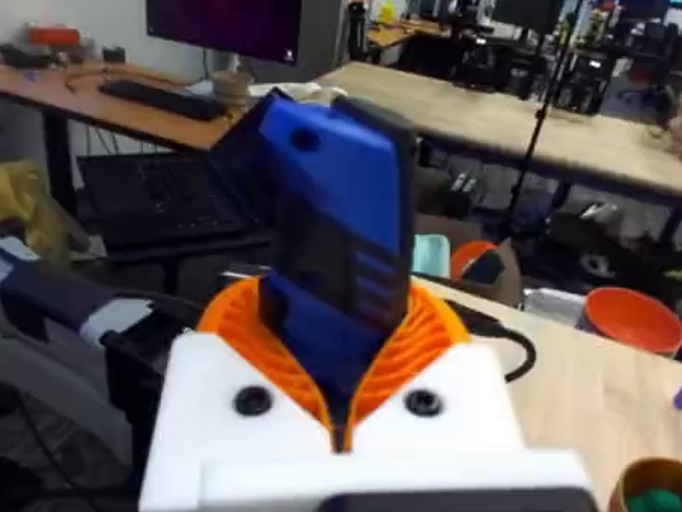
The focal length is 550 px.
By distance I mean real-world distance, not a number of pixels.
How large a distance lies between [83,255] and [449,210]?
1.470m

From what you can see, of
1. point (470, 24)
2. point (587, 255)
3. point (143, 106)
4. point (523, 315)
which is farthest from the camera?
point (470, 24)

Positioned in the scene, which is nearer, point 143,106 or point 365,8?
point 143,106

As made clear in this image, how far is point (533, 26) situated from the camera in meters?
4.101

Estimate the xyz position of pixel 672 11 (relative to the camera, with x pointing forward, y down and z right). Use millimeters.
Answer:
(4373, -1926, 2599)

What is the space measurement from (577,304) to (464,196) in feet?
4.752

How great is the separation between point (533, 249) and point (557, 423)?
237.8 centimetres

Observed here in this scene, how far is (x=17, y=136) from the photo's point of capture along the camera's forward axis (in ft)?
6.390

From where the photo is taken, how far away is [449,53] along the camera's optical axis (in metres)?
3.541

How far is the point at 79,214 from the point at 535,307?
1.795 meters

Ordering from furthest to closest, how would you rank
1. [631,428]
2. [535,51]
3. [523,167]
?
[535,51] → [523,167] → [631,428]

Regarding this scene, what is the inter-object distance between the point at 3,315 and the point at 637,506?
1.799ft

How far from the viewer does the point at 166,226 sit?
811mm

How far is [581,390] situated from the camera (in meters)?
0.721

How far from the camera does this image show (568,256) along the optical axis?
2.899 m

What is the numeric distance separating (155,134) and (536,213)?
7.797ft

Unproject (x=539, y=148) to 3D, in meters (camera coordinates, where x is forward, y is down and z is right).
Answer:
(2.246, -0.437, 0.802)

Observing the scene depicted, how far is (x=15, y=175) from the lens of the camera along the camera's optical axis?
4.613 feet

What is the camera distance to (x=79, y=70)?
1.807 m

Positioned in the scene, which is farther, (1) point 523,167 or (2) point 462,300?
(1) point 523,167

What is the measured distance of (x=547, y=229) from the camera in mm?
2966

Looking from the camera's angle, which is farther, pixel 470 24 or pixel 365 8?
pixel 470 24

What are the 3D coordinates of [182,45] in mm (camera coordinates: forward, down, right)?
(2598, -1007, -757)
